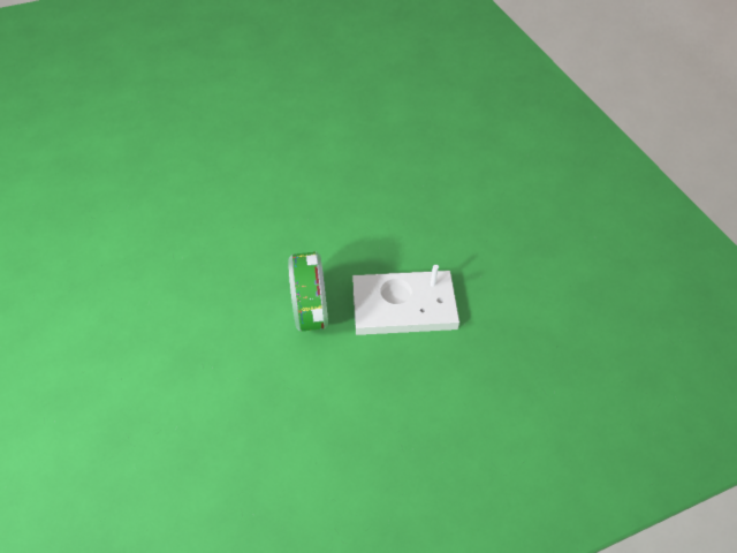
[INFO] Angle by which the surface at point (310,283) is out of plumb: 65 deg
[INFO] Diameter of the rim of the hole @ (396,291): 1.4 inches
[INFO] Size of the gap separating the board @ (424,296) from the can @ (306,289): 1.2 inches
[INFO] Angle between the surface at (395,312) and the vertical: 90 deg
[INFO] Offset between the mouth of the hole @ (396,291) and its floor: 0.5 inches
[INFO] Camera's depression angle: 54 deg
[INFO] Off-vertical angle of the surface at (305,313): 21 deg
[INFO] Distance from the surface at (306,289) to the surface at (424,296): 5.8 inches
